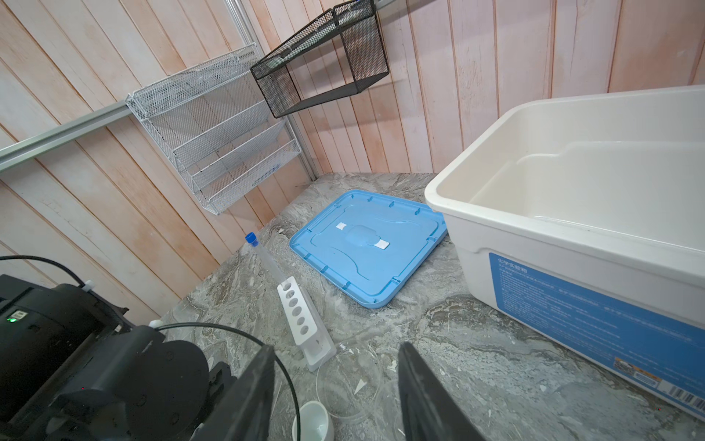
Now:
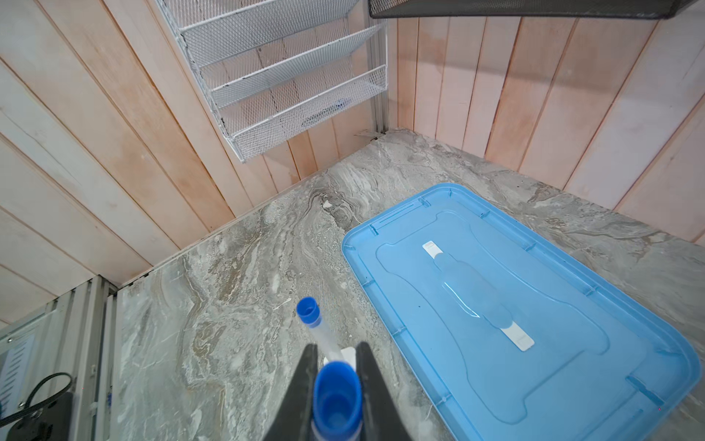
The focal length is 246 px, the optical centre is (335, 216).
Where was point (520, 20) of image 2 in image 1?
[349, 98]
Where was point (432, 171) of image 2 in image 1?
[343, 189]
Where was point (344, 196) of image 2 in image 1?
[291, 222]
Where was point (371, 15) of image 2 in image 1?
[275, 117]
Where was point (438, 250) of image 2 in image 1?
[344, 225]
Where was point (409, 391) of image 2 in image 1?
[330, 292]
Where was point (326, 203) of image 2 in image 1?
[280, 230]
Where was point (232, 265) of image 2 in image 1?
[222, 285]
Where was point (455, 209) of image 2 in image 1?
[355, 202]
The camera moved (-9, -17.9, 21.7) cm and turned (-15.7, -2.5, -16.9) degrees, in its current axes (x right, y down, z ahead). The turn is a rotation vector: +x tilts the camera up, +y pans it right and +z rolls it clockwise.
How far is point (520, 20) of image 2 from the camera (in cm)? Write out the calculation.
Match in image 1: (349, 98)
Lens distortion: small, but non-square pixels can throw off triangulation
Depth ≈ 35.7 cm
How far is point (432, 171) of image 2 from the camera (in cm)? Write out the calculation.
Match in image 1: (343, 189)
Lens distortion: small
Without the rotation = (343, 189) rotated by (15.7, 2.5, 16.9) degrees = (373, 123)
Parallax in x = 373 − 432 = -59 px
Pixels from centre = 373 − 335 = 38 px
Depth = (focal length × move right − pixels from centre × move ahead) ÷ parallax = (246 × (-9) − 38 × 21.7) ÷ (-59) = (-2214 − 824.6) ÷ (-59) = -3038.6 ÷ (-59) = 51.5 cm
